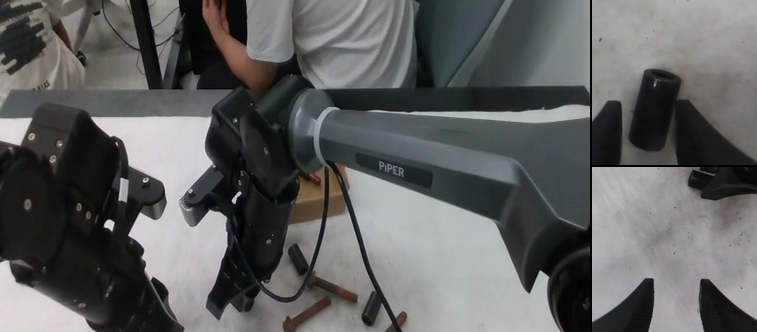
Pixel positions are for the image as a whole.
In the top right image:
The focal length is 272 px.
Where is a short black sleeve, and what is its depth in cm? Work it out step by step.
Pixel: (653, 109)
Endpoints: (643, 149), (664, 71)
Apparent size = sqrt((664 - 643)**2 + (149 - 71)**2) = 81 px
True size ~ 3.6 cm
Distance = focal length * true size / apparent size = 272 * 3.6 / 81 = 12.1 cm
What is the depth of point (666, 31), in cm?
13.0
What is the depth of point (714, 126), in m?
0.133
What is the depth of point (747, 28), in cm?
12.6
